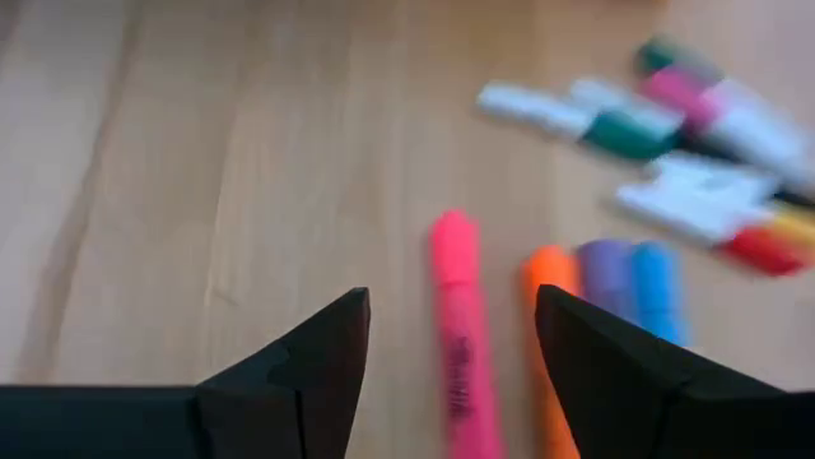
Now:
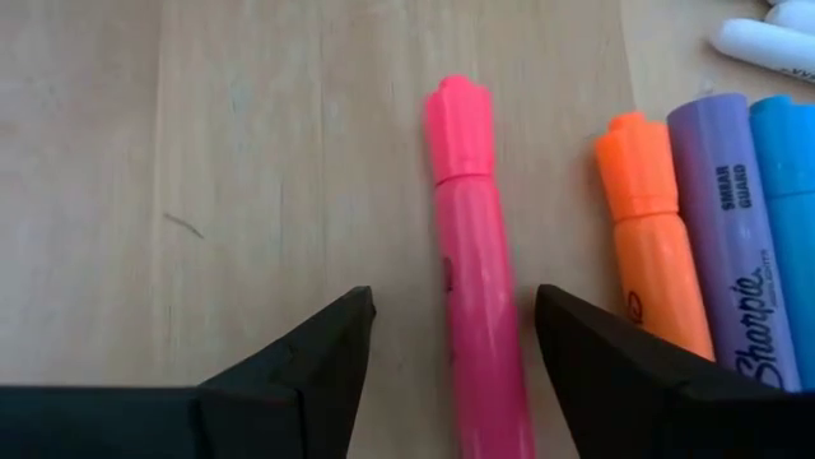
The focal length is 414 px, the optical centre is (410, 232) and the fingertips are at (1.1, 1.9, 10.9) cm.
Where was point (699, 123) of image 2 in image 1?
[596, 256]
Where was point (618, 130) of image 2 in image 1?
[542, 255]
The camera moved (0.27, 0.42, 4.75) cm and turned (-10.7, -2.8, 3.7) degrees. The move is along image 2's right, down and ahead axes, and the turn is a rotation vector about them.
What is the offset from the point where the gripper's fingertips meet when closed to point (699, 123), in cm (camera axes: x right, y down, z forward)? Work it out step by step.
In image 1: (596, 256)
Lens distortion: small
Without the rotation = (596, 256) rotated by (10.7, 2.8, -3.7) degrees = (622, 165)
Disparity in x = 622 − 699 = -77 px
Pixels from centre = 622 − 410 = 212 px
Depth = (focal length × move right − pixels from centre × move ahead) / disparity = (414 × 0.27 − 212 × 4.75) / (-77) = (111.78 − 1007) / (-77) = -895.22 / (-77) = 11.6 cm
Right of the camera = (x − centre x) × depth / focal length = (699 − 410) × 11.6 / 414 = 8.1 cm
Down from the camera = (y − centre y) × depth / focal length = (123 − 232) × 11.6 / 414 = -3.1 cm
Offset = (right, down, depth) − fingertips = (8.1, -3.1, 11.6) − (1.1, 1.9, 10.9) = (7.0, -5.0, 0.7) cm
Between the fingers? no
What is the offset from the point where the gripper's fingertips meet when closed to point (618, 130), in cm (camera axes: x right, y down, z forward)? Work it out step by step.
In image 1: (542, 255)
Lens distortion: small
Without the rotation = (542, 255) rotated by (10.7, 2.8, -3.7) degrees = (565, 168)
Disparity in x = 565 − 618 = -53 px
Pixels from centre = 565 − 410 = 155 px
Depth = (focal length × move right − pixels from centre × move ahead) / disparity = (414 × 0.27 − 155 × 4.75) / (-53) = (111.78 − 736.25) / (-53) = -624.47 / (-53) = 11.8 cm
Right of the camera = (x − centre x) × depth / focal length = (618 − 410) × 11.8 / 414 = 5.9 cm
Down from the camera = (y − centre y) × depth / focal length = (130 − 232) × 11.8 / 414 = -2.9 cm
Offset = (right, down, depth) − fingertips = (5.9, -2.9, 11.8) − (1.1, 1.9, 10.9) = (4.8, -4.8, 0.9) cm
Between the fingers? no
